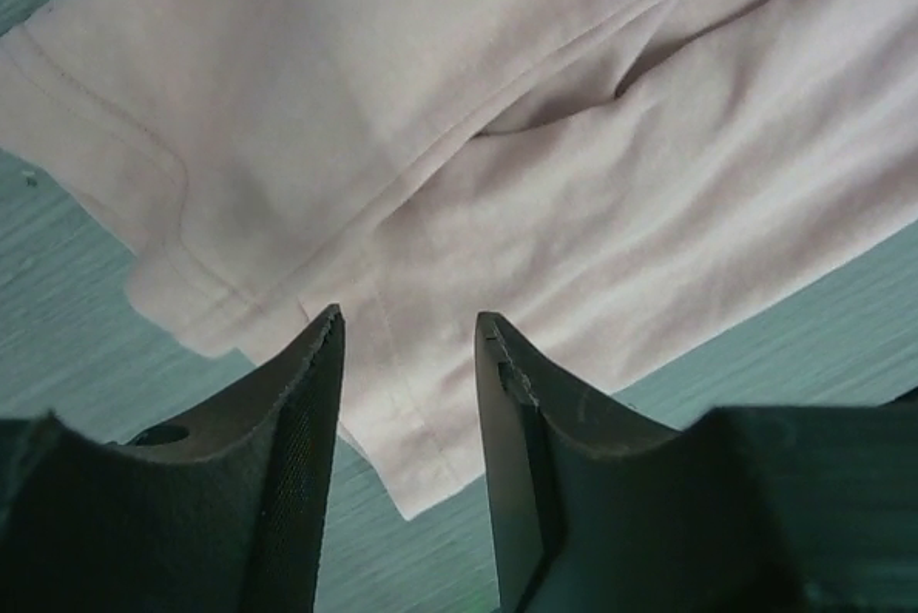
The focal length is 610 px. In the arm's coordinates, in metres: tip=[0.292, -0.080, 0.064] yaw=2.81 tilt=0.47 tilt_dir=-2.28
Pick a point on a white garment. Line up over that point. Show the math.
White garment: pixel (596, 107)
Where the gripper would land: (389, 247)
Gap right in the picture ≈ 0.057 m
Gap up in the picture ≈ 0.044 m
Picture right, in the arm's axes = (cos(yaw), sin(yaw)) = (cos(2.81), sin(2.81)) = (-0.946, 0.326)
Picture up, in the arm's axes = (-sin(yaw), cos(yaw)) = (-0.326, -0.946)
Move = gap right × picture right + gap up × picture up = 0.057 × (-0.946, 0.326) + 0.044 × (-0.326, -0.946) = (-0.068, -0.023) m
Goal = tip + move = (0.292, -0.080) + (-0.068, -0.023) = (0.224, -0.103) m
Distance to move = √((-0.068)² + (-0.023)²) = 0.072 m
Already lined up (within 0.02 m)? 0.072 ≥ 0.02, so no
